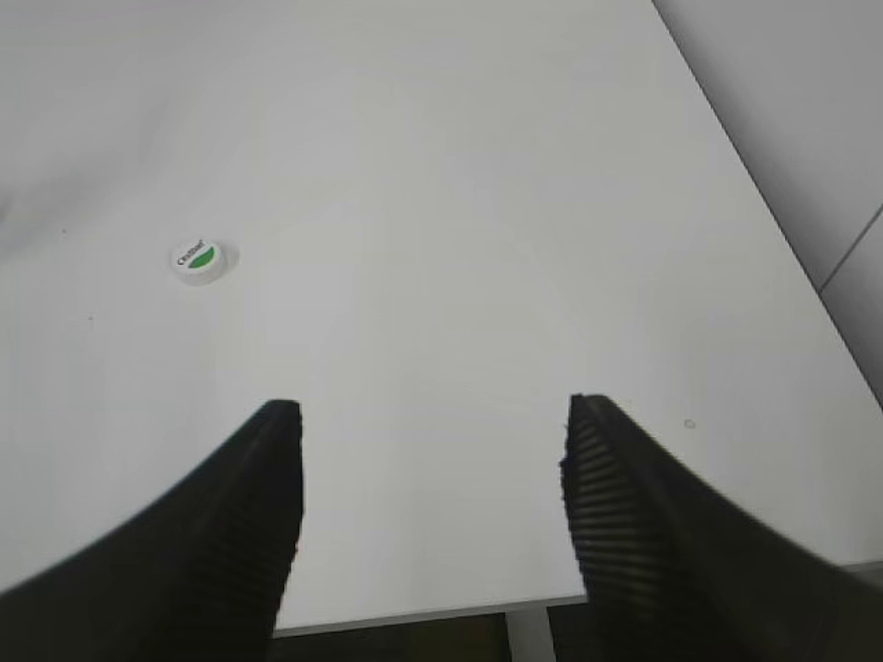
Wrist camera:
> How far ahead of the fingertips is the white cap, measured along the gripper's pointing direction?
31.3cm.
> Which way is the white cap from the gripper, left or right?
Left.
